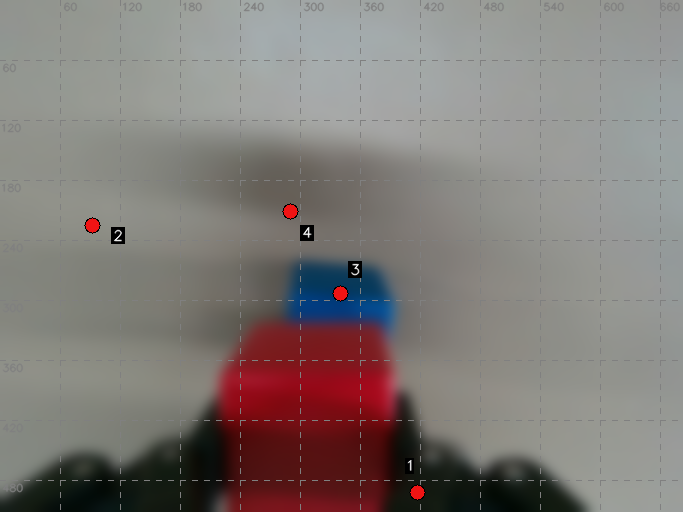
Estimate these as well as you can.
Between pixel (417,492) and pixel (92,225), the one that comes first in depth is pixel (417,492).
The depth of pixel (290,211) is 24.1 cm.
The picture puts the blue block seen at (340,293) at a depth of 21.5 cm.
